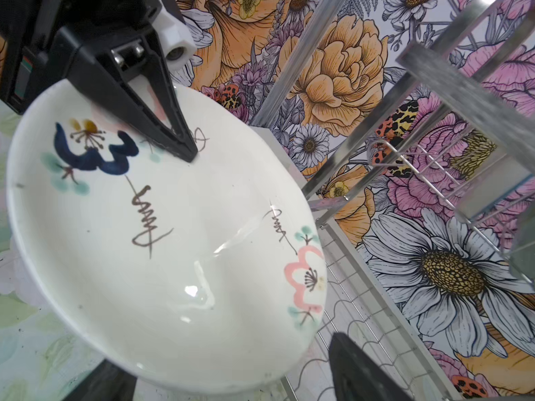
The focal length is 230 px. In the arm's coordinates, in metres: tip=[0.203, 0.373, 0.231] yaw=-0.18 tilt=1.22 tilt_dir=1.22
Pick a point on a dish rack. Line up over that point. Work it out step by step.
Dish rack: pixel (361, 313)
Going straight down, the gripper lands at: (144, 397)
Gap right in the image ≈ 0.328 m
Gap up in the image ≈ 0.116 m
Image right, in the arm's axes = (cos(yaw), sin(yaw)) = (cos(-0.18), sin(-0.18)) = (0.984, -0.179)
Image up, in the arm's axes = (-sin(yaw), cos(yaw)) = (0.179, 0.984)
Move = gap right * image right + gap up * image up = 0.328 * (0.984, -0.179) + 0.116 * (0.179, 0.984) = (0.344, 0.055) m
New position = tip + move = (0.203, 0.373) + (0.344, 0.055) = (0.547, 0.428) m
Length of the move = sqrt(0.344^2 + 0.055^2) = 0.348 m
Lined up to begin with (within 0.02 m)? 0.348 >= 0.02, so no
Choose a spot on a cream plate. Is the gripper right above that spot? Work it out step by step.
Cream plate: pixel (171, 252)
Going straight down, the gripper lands at: (144, 397)
Gap right in the image ≈ -0.030 m (measured parallel to the ground, though from here the point appears right of the landing spot)
Gap up in the image ≈ 0.045 m
Image right, in the arm's axes = (cos(yaw), sin(yaw)) = (cos(-0.18), sin(-0.18)) = (0.984, -0.179)
Image up, in the arm's axes = (-sin(yaw), cos(yaw)) = (0.179, 0.984)
Move = gap right * image right + gap up * image up = -0.030 * (0.984, -0.179) + 0.045 * (0.179, 0.984) = (-0.021, 0.050) m
New position = tip + move = (0.203, 0.373) + (-0.021, 0.050) = (0.182, 0.423) m
Length of the move = sqrt((-0.021)^2 + 0.050^2) = 0.054 m
Lined up (within 0.02 m)? 0.054 >= 0.02, so no
